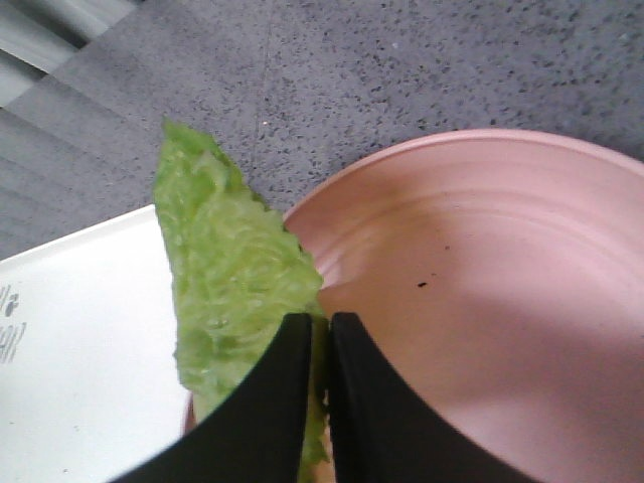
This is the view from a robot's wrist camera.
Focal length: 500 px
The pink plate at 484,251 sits 8.1 cm from the gripper's fingertips.
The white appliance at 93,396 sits 22.7 cm from the gripper's fingertips.
